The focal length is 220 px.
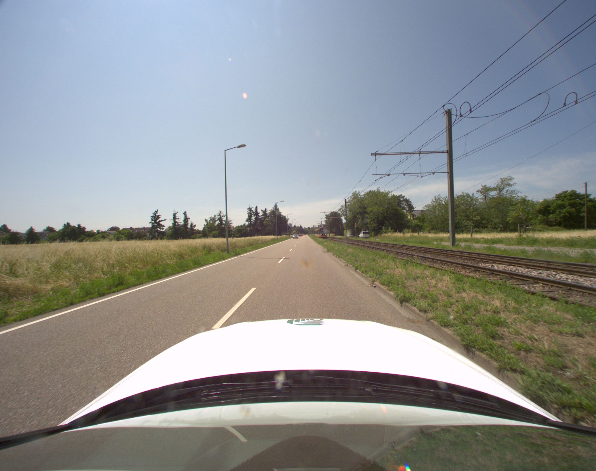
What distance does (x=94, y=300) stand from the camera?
17.8ft

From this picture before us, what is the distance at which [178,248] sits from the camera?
1327 cm

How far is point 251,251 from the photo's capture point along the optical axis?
21679 mm

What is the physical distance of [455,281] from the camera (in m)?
5.08

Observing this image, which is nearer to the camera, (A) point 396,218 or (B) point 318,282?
(B) point 318,282

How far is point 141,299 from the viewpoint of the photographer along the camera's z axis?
545 cm

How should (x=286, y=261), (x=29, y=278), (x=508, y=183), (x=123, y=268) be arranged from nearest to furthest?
(x=29, y=278), (x=123, y=268), (x=286, y=261), (x=508, y=183)

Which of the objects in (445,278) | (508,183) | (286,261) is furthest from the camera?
(508,183)

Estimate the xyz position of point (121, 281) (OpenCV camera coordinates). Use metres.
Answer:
(-5.69, 1.47, 7.00)

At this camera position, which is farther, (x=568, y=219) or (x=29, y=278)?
(x=568, y=219)

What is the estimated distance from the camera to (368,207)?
62227 millimetres

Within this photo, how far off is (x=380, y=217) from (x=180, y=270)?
2143 inches

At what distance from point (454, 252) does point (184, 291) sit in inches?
628

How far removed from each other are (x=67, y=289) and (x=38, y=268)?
1.71 metres

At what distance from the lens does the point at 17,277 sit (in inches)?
223

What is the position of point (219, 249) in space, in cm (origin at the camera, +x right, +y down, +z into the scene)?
(-673, 119, 1809)

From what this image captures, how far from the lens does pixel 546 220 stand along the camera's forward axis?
58752mm

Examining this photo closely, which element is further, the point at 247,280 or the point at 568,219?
the point at 568,219

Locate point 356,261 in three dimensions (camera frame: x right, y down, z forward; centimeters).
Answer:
(253, 126, 1032)

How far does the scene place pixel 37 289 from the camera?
18.9ft

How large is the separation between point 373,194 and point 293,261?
52702 millimetres

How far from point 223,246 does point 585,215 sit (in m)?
83.1

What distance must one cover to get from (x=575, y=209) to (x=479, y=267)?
250 feet
